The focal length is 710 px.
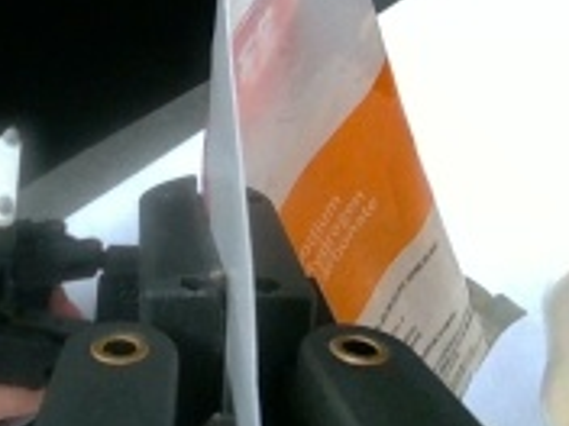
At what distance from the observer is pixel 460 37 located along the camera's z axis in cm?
46.2

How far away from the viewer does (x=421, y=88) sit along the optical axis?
439mm

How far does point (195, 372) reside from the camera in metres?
0.083

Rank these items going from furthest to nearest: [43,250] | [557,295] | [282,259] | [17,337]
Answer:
[43,250], [17,337], [557,295], [282,259]

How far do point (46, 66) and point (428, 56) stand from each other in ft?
2.681

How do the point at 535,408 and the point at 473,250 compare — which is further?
the point at 473,250

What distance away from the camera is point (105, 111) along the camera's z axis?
1218mm

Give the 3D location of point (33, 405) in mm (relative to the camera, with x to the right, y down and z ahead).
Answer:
(-111, 87, 300)

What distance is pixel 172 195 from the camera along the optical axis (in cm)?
12.1

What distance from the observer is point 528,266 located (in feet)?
1.116

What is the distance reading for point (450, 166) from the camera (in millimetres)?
393

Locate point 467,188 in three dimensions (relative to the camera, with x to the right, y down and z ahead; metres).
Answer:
(0.088, -0.012, 0.379)

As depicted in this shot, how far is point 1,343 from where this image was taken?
276 millimetres

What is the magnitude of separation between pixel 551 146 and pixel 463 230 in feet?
0.214

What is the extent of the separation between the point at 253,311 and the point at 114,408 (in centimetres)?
2.3

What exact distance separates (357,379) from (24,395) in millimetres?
267

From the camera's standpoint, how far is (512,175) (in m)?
0.378

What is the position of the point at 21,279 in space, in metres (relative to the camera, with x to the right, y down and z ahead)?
(-0.123, 0.032, 0.315)

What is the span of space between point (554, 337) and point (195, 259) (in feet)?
0.577

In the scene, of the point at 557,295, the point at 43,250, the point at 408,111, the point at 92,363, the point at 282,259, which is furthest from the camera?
the point at 408,111

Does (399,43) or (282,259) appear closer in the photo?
(282,259)

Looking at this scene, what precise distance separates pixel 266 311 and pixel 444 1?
1.467 ft
